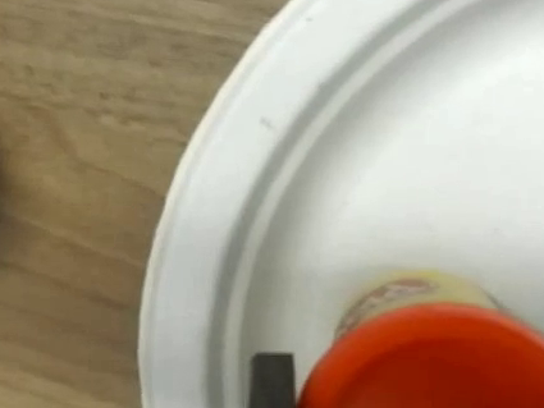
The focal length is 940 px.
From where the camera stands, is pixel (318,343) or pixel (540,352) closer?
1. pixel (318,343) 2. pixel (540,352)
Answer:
2. pixel (540,352)
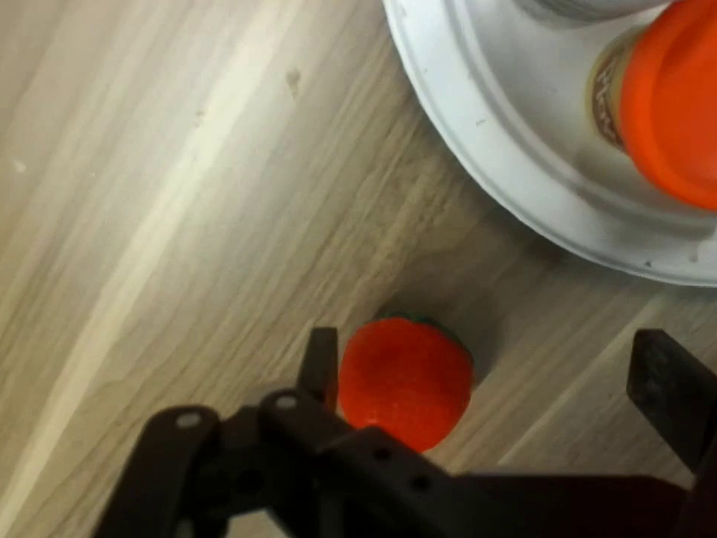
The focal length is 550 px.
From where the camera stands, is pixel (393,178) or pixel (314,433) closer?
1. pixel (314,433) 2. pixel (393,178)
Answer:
1. pixel (314,433)
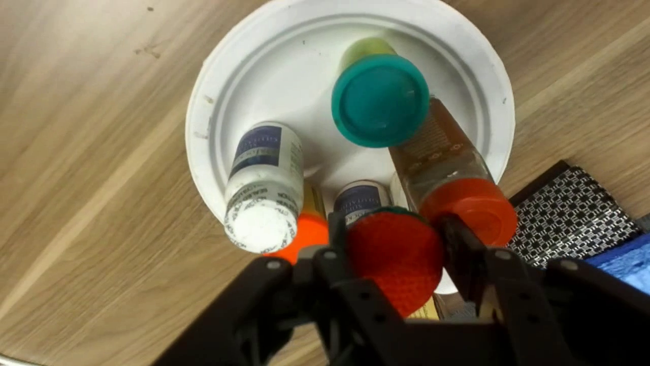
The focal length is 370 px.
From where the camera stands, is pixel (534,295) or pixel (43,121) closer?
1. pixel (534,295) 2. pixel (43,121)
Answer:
1. pixel (534,295)
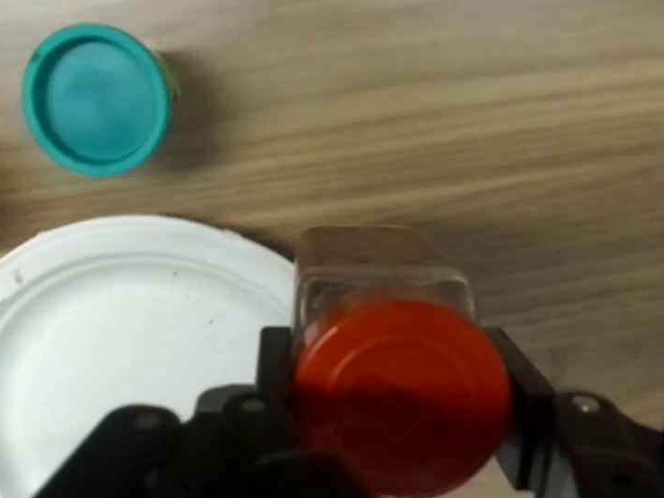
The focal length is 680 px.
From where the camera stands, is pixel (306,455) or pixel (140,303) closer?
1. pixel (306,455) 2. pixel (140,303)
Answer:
1. pixel (306,455)
